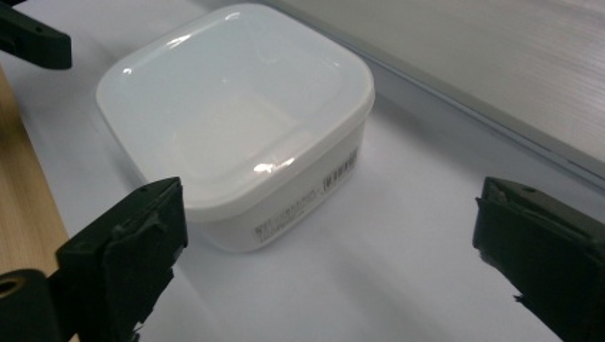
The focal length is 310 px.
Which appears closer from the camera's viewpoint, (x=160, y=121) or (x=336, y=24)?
(x=160, y=121)

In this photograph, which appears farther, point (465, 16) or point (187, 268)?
point (465, 16)

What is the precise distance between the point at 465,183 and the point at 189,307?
6.58 inches

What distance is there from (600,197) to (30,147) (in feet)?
1.324

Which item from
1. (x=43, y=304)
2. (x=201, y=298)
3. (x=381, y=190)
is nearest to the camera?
(x=43, y=304)

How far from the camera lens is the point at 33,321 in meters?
0.048

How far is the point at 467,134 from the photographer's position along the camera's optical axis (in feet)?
0.648

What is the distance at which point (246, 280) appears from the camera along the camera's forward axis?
16.3cm

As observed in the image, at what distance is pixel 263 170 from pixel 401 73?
0.513 feet

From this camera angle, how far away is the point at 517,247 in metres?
0.076

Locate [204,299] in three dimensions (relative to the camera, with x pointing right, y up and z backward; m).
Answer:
(-0.050, -0.067, -0.160)

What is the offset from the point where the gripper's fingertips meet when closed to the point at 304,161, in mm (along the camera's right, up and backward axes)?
(-8, 10, -14)

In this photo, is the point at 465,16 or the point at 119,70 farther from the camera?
the point at 465,16

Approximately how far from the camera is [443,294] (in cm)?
14.9

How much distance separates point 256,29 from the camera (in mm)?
172

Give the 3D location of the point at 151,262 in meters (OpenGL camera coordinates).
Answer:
(-0.034, -0.021, -0.070)

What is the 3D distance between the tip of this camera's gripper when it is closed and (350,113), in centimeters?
3.8

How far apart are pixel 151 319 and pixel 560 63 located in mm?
290

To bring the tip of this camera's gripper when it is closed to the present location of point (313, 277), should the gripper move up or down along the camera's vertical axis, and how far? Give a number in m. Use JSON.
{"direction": "down", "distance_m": 0.049}

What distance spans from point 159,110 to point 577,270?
153mm

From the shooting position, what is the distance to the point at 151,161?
126mm

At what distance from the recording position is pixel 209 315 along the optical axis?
156 millimetres

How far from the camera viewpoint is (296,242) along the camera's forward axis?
172 millimetres

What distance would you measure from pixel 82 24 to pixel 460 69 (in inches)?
14.89

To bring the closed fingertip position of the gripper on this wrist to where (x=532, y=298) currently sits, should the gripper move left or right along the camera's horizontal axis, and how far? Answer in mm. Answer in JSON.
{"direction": "right", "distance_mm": 45}

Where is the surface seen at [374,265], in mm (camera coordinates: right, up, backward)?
(37, -49, -160)

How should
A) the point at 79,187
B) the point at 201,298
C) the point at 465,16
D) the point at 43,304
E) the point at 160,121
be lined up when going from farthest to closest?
the point at 465,16 > the point at 79,187 > the point at 201,298 > the point at 160,121 > the point at 43,304
